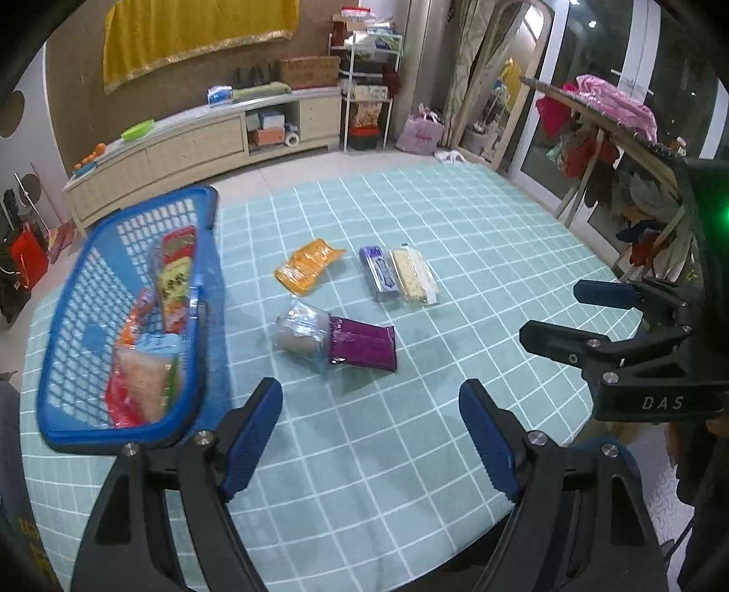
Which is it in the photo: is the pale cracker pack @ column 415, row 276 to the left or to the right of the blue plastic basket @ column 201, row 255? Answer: right
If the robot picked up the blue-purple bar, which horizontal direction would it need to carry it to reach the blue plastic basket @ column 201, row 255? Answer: left
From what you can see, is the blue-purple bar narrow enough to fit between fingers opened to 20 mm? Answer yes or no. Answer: no
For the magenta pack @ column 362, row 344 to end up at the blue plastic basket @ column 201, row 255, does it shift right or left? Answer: left
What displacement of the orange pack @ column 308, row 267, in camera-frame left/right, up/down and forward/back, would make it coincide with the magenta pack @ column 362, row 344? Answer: 70 mm to the right, 85 mm down, 72 mm back
